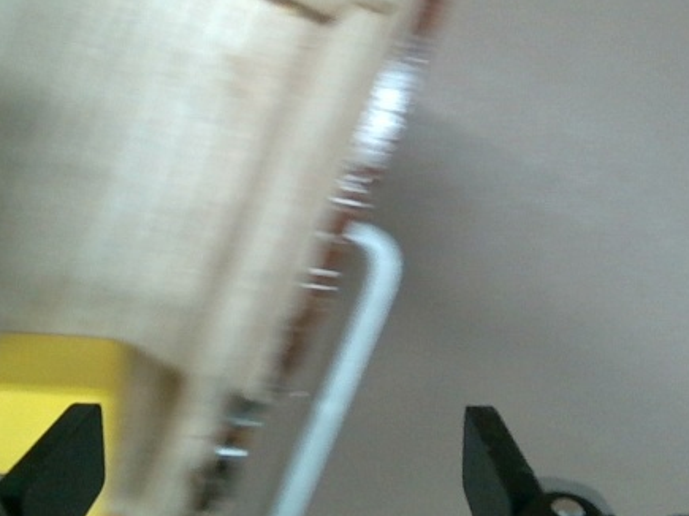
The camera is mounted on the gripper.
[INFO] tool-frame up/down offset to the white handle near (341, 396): down 3 inches
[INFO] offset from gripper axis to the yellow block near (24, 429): left 4 inches, then down 1 inch
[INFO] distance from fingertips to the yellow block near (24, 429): 5 inches
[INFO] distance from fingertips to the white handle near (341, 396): 9 inches
